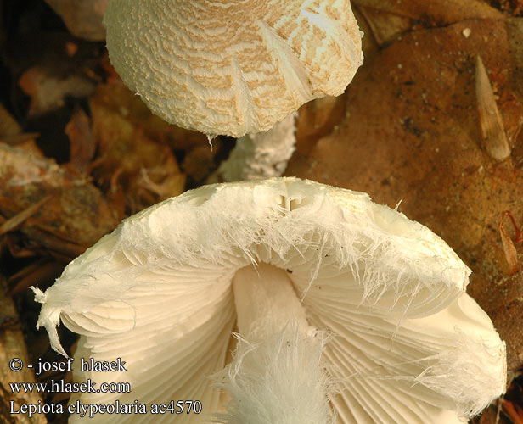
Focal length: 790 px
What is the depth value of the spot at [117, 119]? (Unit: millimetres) Approximately 124mm.
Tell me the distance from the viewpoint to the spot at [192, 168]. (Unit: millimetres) Approximately 125mm.
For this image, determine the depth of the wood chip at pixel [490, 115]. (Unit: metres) 0.102m, roughly.
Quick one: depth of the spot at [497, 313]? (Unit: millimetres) Somewhere near 99mm.
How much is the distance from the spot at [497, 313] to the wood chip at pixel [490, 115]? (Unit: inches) roughly 1.0in
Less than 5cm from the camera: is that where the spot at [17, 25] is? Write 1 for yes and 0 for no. 0
